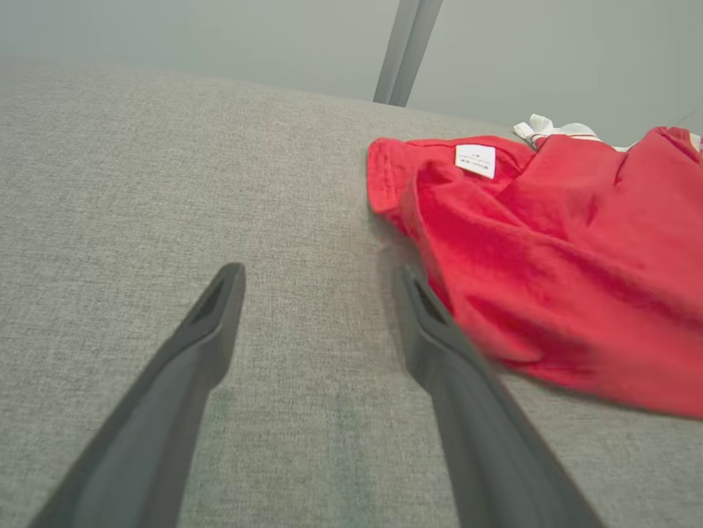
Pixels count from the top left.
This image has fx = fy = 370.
Measured from the camera, the closer of the surface at x=244, y=371 and the surface at x=459, y=178 is the surface at x=244, y=371.
The surface at x=108, y=399 has a depth from the camera of 4.7 inches.
The surface at x=327, y=155 is farther from the camera than the surface at x=647, y=393 by 3.3 inches.
